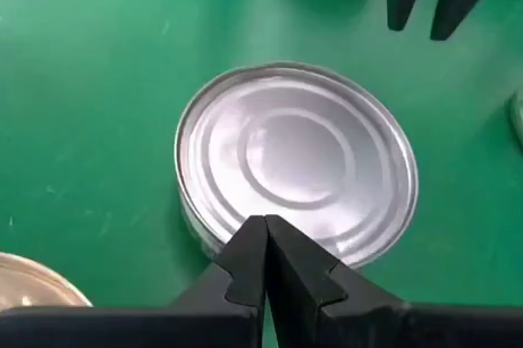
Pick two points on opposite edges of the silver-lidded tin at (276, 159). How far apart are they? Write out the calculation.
Physical size ≈ 8.0 cm
Opposite edges: (175, 150), (417, 173)
Size in the image = sqrt((417 - 175)^2 + (173 - 150)^2) = 243 px
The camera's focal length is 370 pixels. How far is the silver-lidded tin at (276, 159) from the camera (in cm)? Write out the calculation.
Distance from the camera = focal length * physical size / size in the image = 370 * 8.0 / 243 = 12.2 cm
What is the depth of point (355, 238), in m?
0.111
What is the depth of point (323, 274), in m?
0.067
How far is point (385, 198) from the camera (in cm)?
11.6
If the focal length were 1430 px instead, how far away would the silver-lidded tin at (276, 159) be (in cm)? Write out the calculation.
Distance from the camera = focal length * physical size / size in the image = 1430 * 8.0 / 243 = 47.1 cm
